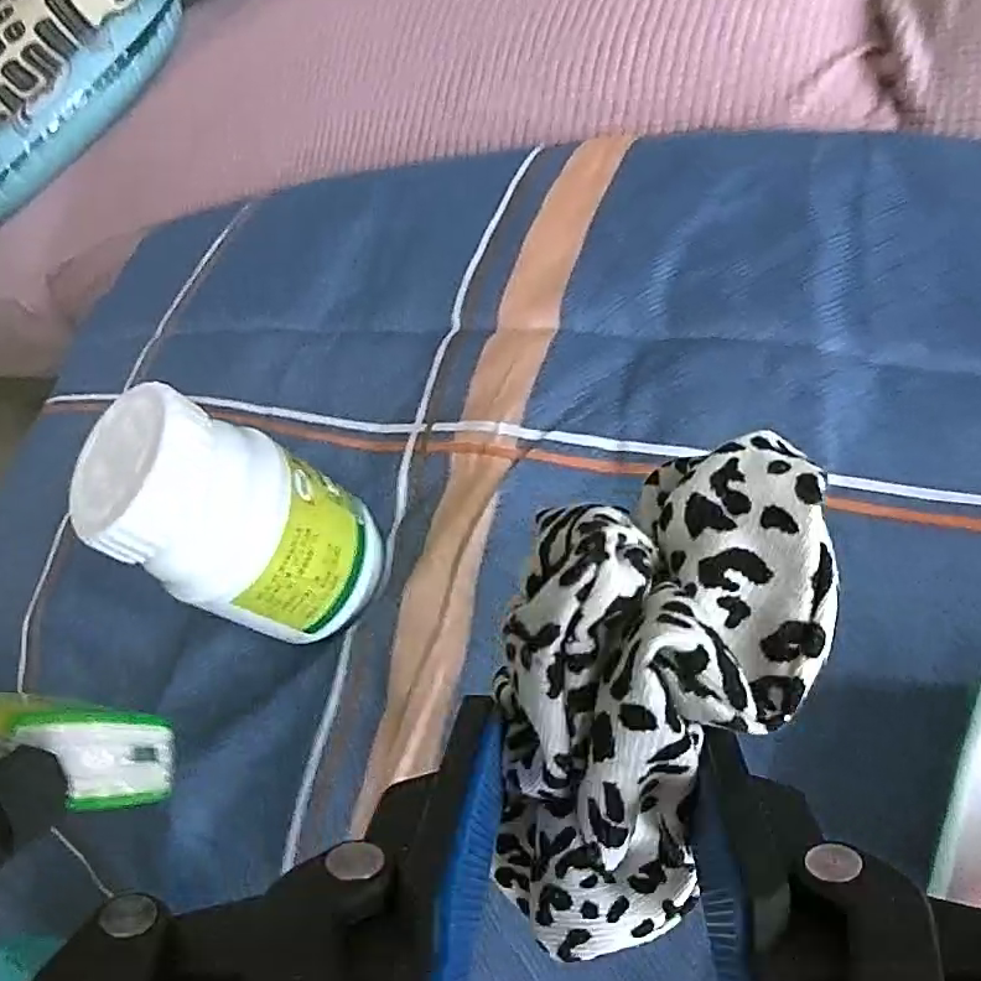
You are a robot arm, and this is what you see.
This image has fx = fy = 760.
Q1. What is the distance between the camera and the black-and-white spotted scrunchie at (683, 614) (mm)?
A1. I'd estimate 96 mm.

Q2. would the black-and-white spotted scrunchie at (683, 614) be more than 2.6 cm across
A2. Yes.

